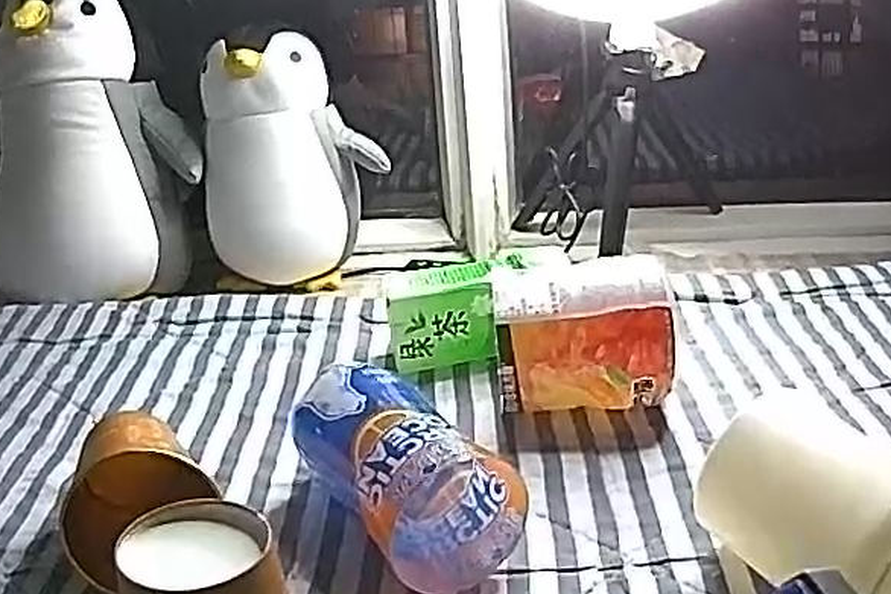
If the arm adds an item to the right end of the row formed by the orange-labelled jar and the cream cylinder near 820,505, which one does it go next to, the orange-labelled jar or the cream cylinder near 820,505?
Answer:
the cream cylinder
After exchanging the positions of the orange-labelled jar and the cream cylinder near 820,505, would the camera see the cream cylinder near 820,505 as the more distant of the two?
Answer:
yes
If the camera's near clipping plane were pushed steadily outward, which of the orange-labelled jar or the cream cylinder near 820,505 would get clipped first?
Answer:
the cream cylinder
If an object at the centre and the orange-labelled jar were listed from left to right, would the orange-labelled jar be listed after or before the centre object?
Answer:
after
